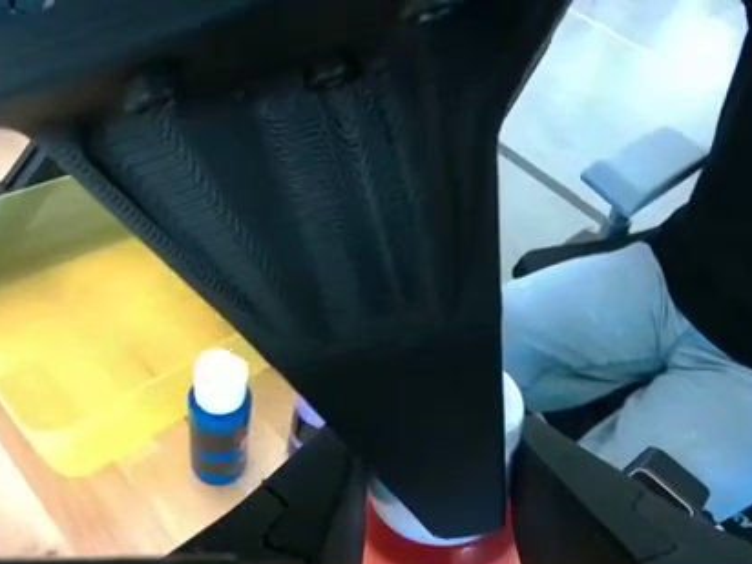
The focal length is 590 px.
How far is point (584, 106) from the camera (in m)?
2.434
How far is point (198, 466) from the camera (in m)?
0.353
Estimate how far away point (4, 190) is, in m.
0.399
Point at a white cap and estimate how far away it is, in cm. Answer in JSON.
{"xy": [219, 367], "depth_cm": 30.2}
